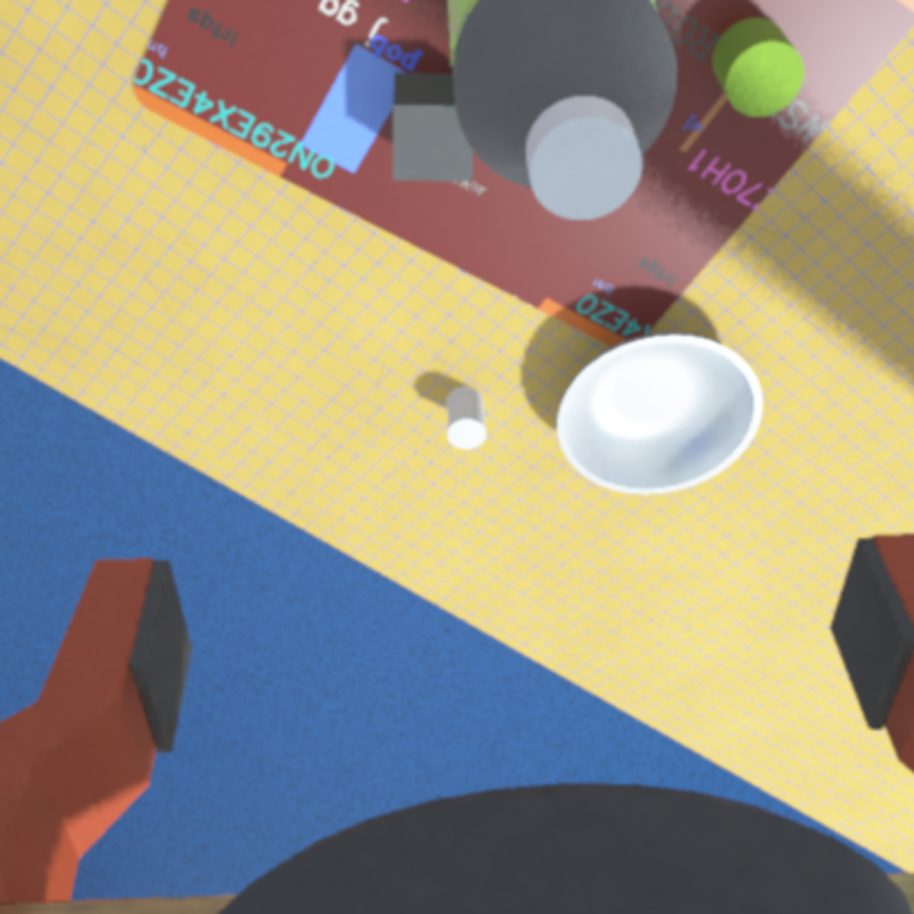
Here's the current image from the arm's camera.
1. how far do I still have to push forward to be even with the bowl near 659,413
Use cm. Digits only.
33.5
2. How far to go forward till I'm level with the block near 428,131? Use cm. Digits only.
30.7
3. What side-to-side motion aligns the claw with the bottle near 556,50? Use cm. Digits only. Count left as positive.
-2.7
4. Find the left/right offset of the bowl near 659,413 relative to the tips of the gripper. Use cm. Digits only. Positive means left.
-11.1
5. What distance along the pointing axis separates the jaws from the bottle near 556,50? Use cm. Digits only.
19.7
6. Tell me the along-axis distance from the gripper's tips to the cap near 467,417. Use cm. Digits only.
31.6
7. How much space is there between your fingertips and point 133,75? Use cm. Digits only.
36.9
